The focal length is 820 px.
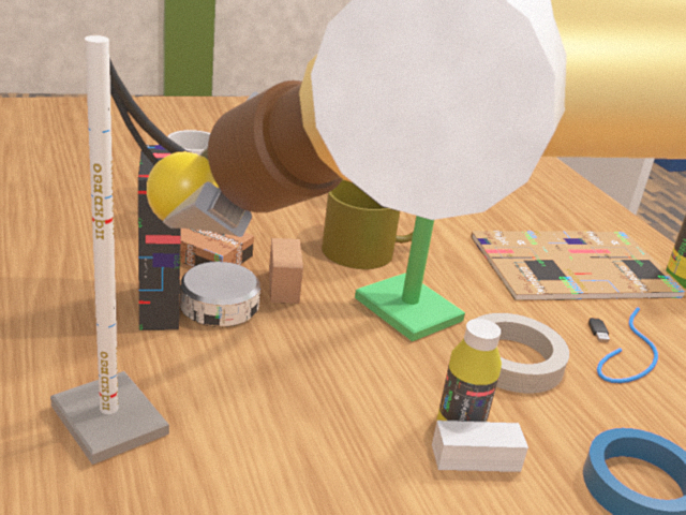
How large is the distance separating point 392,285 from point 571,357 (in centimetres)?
21.4

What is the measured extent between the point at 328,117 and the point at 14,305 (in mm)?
629

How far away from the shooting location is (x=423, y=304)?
3.017ft

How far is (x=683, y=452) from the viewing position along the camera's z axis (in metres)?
0.735

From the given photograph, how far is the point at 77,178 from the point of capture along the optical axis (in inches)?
44.44

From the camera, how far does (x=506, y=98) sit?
30.4cm

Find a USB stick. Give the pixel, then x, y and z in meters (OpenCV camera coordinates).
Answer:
[598, 329], at (0.291, 0.082, 0.929)

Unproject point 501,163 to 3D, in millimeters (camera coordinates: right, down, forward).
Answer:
(61, -36, 316)

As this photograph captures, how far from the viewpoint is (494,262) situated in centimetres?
103.6

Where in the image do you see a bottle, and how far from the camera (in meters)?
(472, 374), 0.715 meters

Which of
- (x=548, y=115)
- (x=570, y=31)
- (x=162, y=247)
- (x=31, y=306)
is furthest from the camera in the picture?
(x=31, y=306)

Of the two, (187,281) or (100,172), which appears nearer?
(100,172)

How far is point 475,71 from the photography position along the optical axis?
0.304m

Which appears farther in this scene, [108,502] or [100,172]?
[108,502]

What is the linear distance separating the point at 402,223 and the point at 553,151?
0.773 m

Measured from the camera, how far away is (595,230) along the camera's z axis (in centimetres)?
117.7

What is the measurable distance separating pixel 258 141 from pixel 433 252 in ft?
2.136

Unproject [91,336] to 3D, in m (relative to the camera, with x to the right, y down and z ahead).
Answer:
(-0.253, 0.079, 0.822)

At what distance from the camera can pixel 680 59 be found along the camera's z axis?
32.0 centimetres
